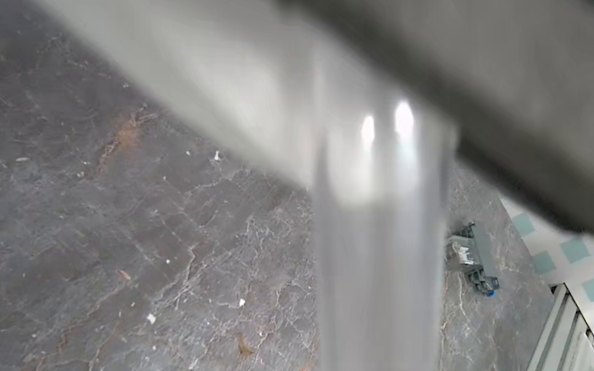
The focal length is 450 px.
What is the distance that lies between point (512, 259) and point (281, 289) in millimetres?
346

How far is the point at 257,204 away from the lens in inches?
12.28

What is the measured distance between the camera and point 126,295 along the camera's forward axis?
0.23 m

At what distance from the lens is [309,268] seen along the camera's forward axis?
0.31 m

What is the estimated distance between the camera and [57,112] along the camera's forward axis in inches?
10.34

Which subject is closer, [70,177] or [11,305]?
[11,305]

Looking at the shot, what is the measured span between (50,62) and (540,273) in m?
0.59

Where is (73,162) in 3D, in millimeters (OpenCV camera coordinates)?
(-110, -8, 253)

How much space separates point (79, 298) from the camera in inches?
8.74

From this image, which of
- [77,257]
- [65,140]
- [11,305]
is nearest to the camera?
[11,305]

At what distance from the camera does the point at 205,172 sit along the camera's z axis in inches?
11.79

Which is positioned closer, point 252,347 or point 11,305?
point 11,305

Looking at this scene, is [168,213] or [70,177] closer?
[70,177]

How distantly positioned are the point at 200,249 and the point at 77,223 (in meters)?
0.06

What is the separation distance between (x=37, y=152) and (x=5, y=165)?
15 millimetres

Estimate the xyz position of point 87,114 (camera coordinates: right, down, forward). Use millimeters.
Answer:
(-109, -33, 272)

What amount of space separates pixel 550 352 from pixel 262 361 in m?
0.38

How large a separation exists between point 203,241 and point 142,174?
4.8 cm

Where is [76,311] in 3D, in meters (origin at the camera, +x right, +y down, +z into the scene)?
(-0.099, 0.056, 0.218)

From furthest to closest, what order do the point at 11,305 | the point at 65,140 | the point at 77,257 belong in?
the point at 65,140, the point at 77,257, the point at 11,305

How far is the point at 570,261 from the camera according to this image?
558 mm

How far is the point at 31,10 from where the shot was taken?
284 mm

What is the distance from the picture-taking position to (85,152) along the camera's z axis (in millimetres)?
260
